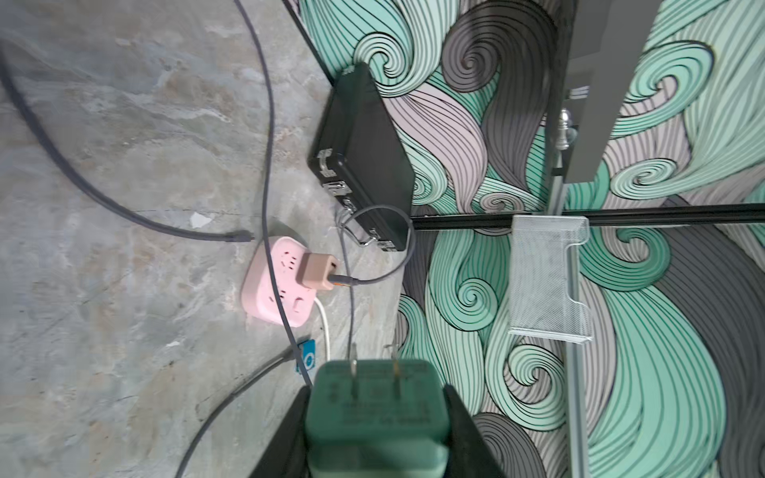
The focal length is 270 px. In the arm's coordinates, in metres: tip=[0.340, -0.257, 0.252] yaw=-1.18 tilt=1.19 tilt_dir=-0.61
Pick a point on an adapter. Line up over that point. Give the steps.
Adapter: at (377, 413)
Going straight down, the gripper lands at: (86, 326)
Offset right in the picture ≈ -0.021 m (measured in the arm's xy plane; from this camera angle, the point appears right of the landing spot)
Offset up in the picture ≈ 0.006 m (measured in the arm's xy plane; from this camera angle, the point appears below the landing spot)
Picture right, in the arm's axes = (cos(yaw), sin(yaw)) = (cos(-1.18), sin(-1.18)) = (0.381, -0.925)
Picture up, in the arm's axes = (-sin(yaw), cos(yaw)) = (0.925, 0.381)
Move = offset right * picture right + offset up * picture up = -0.021 * (0.381, -0.925) + 0.006 * (0.925, 0.381) = (-0.002, 0.022) m
Target = tip + move = (0.340, -0.257) + (-0.002, 0.022) = (0.338, -0.235) m
Distance to move = sqrt((-0.002)^2 + 0.022^2) = 0.022 m
Lined up to begin with (within 0.02 m)? 0.022 >= 0.02, so no
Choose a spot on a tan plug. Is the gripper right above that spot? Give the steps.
Tan plug: at (317, 271)
Going straight down, the gripper lands at: (86, 326)
Offset right in the picture ≈ 0.184 m
Offset up in the picture ≈ 0.032 m
Picture right, in the arm's axes = (cos(yaw), sin(yaw)) = (cos(-1.18), sin(-1.18)) = (0.381, -0.925)
Picture up, in the arm's axes = (-sin(yaw), cos(yaw)) = (0.925, 0.381)
Move = offset right * picture right + offset up * picture up = 0.184 * (0.381, -0.925) + 0.032 * (0.925, 0.381) = (0.100, -0.158) m
Target = tip + move = (0.340, -0.257) + (0.100, -0.158) = (0.440, -0.415) m
Distance to move = sqrt(0.100^2 + (-0.158)^2) = 0.187 m
Lined up (within 0.02 m)? 0.187 >= 0.02, so no
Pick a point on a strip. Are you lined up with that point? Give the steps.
Strip: at (260, 292)
Going straight down, the gripper lands at: (86, 326)
Offset right in the picture ≈ 0.128 m
Offset up in the picture ≈ 0.011 m
Picture right, in the arm's axes = (cos(yaw), sin(yaw)) = (cos(-1.18), sin(-1.18)) = (0.381, -0.925)
Picture up, in the arm's axes = (-sin(yaw), cos(yaw)) = (0.925, 0.381)
Move = offset right * picture right + offset up * picture up = 0.128 * (0.381, -0.925) + 0.011 * (0.925, 0.381) = (0.059, -0.114) m
Target = tip + move = (0.340, -0.257) + (0.059, -0.114) = (0.399, -0.371) m
Distance to move = sqrt(0.059^2 + (-0.114)^2) = 0.128 m
Lined up (within 0.02 m)? 0.128 >= 0.02, so no
